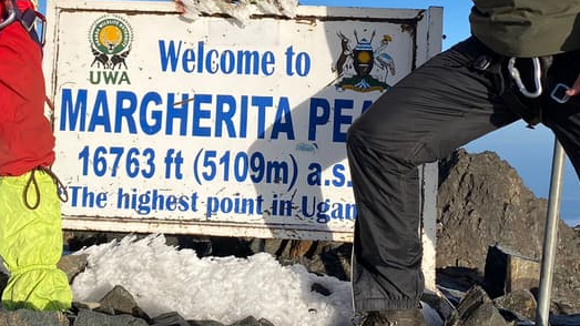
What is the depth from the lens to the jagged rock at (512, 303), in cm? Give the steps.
Edge pixels: (495, 302), (535, 302)
Real span across the view ≈ 25.4 cm
Span in the image = 535 − 495 = 40 px
Focal length ≈ 770 px
Depth = focal length × real span / span in the image = 770 × 25.4 / 40 = 488.9 cm
